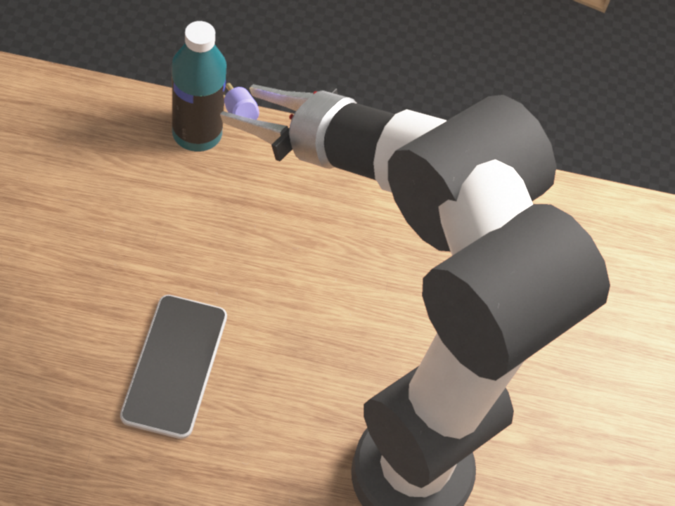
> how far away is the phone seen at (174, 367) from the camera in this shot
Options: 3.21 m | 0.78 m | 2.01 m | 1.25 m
1.25 m
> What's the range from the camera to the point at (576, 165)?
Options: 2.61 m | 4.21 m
2.61 m
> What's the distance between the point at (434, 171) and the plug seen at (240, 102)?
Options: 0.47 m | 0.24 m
0.24 m
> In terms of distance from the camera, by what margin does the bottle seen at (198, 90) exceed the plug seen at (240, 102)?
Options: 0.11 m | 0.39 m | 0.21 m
0.21 m
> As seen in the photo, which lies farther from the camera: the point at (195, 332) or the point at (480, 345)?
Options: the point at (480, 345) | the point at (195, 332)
the point at (195, 332)
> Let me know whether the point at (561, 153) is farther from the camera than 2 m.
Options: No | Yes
Yes
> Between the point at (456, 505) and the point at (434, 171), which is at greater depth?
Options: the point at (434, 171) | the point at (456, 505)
the point at (456, 505)
